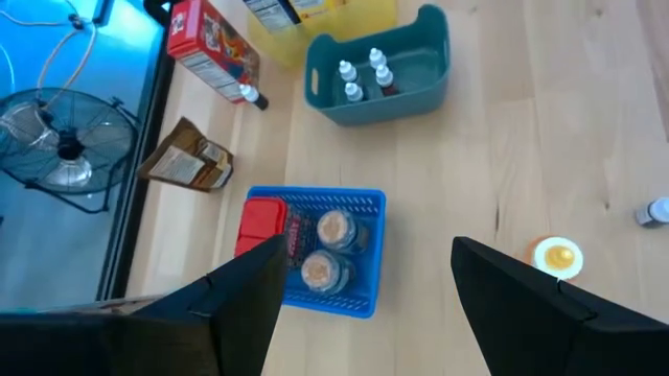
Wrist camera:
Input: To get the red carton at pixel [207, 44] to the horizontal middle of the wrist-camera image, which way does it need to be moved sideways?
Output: Right
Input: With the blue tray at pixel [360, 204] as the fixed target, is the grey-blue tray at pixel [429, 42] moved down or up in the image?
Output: Down
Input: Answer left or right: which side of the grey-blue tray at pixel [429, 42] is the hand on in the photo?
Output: Left
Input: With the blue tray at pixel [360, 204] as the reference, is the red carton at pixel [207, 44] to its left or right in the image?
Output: Left
